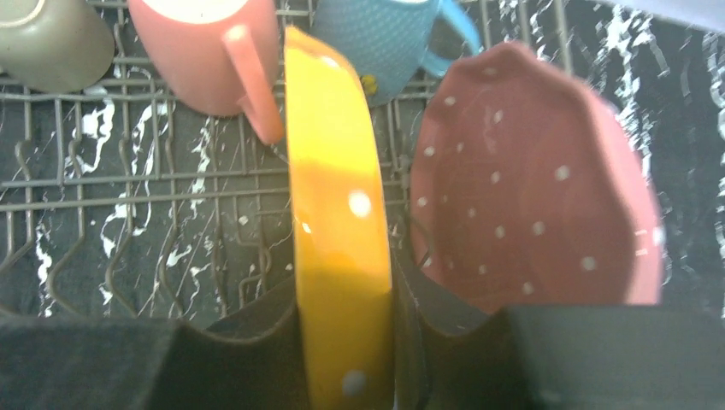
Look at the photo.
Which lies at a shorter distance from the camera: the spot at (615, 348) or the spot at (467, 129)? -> spot at (615, 348)
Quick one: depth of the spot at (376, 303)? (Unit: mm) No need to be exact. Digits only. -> 100
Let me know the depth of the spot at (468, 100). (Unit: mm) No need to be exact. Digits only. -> 214
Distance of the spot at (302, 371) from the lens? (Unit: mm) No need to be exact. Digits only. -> 101
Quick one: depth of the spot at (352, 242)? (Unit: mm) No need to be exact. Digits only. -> 99
